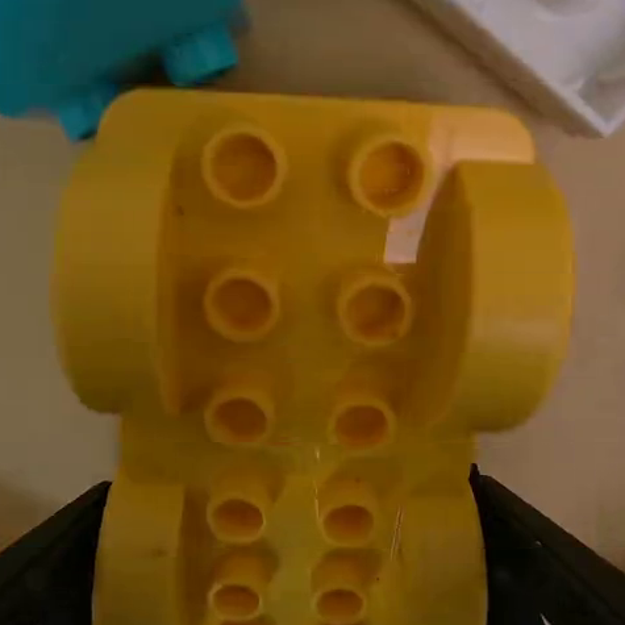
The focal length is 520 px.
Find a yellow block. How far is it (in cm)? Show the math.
Location: (313, 290)
Endpoints: (63, 360), (559, 360)
Apparent size = 559 - 63 = 496 px
True size: about 5.7 cm
Depth = focal length * true size / apparent size = 520 * 5.7 / 496 = 6.0 cm
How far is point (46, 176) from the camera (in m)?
0.079
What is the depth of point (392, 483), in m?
0.076
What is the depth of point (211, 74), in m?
0.069
